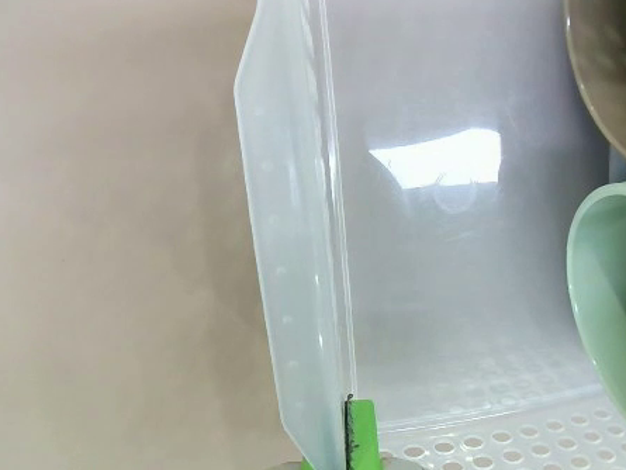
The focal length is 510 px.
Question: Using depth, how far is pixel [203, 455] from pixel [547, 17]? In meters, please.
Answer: 0.232 meters.

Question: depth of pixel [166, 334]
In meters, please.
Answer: 0.188 meters.

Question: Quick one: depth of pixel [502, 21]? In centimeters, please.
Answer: 17.2 centimeters.

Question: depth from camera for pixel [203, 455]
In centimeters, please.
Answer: 20.2 centimeters.

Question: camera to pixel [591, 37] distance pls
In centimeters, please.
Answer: 16.6 centimeters.

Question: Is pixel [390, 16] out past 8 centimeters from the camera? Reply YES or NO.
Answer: YES.

